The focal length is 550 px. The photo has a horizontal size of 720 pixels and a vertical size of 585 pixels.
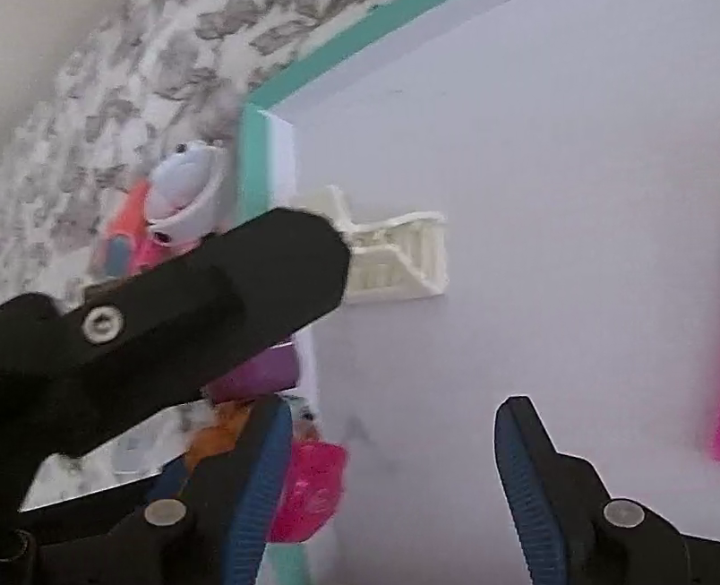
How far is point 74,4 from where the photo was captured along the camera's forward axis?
563mm

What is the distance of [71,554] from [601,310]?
6.20 inches

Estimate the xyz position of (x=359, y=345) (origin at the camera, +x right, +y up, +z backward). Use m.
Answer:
(0.000, -0.022, -0.225)

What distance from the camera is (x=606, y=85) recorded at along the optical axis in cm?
17.1

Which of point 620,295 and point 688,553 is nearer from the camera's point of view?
point 688,553

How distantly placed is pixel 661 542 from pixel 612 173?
132mm

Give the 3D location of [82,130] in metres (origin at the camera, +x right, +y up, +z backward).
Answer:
(-0.294, 0.166, -0.510)

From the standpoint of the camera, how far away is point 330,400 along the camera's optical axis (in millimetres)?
232

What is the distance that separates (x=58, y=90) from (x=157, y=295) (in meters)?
0.713

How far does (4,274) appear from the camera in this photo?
2.100 ft

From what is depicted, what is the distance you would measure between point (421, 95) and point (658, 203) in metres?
0.112

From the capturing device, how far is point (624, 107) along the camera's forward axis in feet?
0.544

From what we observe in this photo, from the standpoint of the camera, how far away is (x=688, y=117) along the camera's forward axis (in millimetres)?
151

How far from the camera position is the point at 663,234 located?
6.05 inches

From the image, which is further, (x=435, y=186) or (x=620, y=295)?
(x=435, y=186)

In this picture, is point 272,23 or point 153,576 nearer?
point 153,576

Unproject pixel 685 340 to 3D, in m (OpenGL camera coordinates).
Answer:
(0.098, -0.016, -0.145)

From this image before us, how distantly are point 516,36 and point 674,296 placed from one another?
12.0 centimetres

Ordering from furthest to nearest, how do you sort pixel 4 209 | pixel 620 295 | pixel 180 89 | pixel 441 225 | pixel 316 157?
1. pixel 4 209
2. pixel 180 89
3. pixel 316 157
4. pixel 441 225
5. pixel 620 295

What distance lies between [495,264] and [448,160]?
4.8cm

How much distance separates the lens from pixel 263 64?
287mm

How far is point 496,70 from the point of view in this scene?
0.201m

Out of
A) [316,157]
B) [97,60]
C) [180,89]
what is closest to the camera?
[316,157]
